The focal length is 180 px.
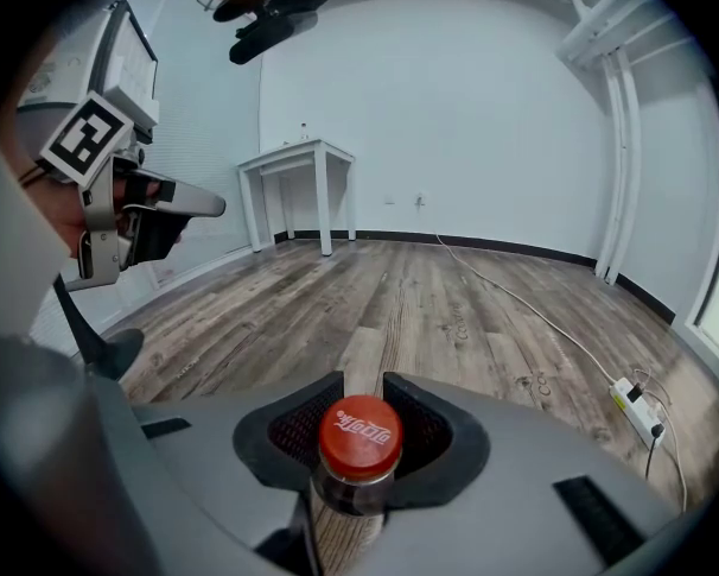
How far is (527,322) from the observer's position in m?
0.500

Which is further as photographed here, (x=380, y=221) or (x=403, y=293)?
(x=380, y=221)

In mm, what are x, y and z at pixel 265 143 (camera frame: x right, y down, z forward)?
(-880, -1328, 1272)

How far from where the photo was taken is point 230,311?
62.1 centimetres

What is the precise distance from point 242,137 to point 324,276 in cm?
145.9

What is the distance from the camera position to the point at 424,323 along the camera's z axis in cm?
54.4

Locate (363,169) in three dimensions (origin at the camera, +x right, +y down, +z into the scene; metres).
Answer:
(0.032, -1.028, 1.383)

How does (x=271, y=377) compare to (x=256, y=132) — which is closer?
(x=271, y=377)

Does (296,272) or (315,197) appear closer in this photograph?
(296,272)

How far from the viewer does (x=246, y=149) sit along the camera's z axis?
3.794ft

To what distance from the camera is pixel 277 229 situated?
172.6cm

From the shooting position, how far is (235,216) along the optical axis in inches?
49.70

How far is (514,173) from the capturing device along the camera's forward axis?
100.3 cm

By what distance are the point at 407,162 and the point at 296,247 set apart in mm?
1190

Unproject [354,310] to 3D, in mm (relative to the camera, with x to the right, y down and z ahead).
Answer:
(-19, 79, 623)

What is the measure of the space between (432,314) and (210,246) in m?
1.513

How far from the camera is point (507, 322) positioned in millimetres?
514

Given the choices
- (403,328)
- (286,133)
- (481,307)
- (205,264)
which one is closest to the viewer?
(403,328)

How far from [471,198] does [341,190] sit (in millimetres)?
1139

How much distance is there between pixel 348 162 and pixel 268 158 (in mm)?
643

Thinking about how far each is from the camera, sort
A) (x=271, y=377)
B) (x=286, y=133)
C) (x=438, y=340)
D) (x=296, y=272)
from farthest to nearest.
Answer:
(x=286, y=133)
(x=296, y=272)
(x=438, y=340)
(x=271, y=377)

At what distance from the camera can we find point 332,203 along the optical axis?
160.6 centimetres

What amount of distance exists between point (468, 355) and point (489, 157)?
1533 millimetres
